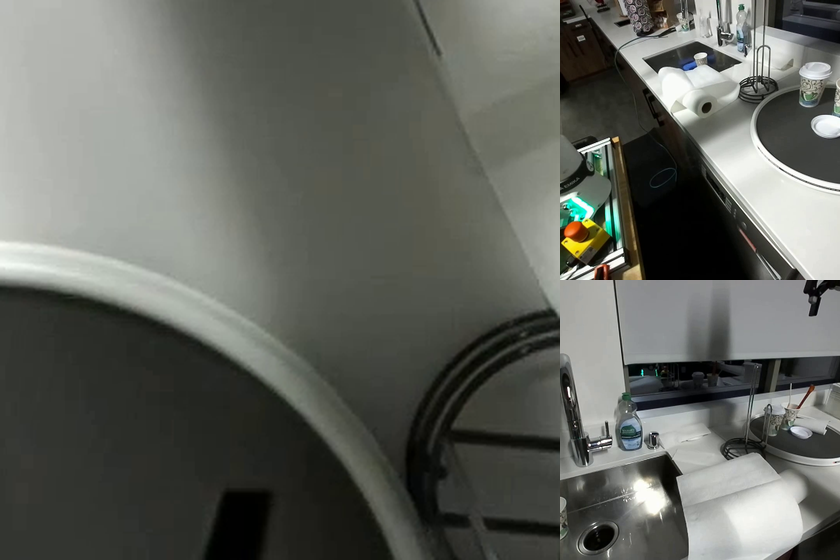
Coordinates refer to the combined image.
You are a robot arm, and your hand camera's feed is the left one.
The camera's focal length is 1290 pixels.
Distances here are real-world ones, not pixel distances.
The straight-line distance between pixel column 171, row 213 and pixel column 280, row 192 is 5.3 cm.
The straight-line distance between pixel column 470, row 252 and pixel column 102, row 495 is 21.9 cm.
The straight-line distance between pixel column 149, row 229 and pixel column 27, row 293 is 6.6 cm.
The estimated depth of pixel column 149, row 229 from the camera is 63.2 cm.
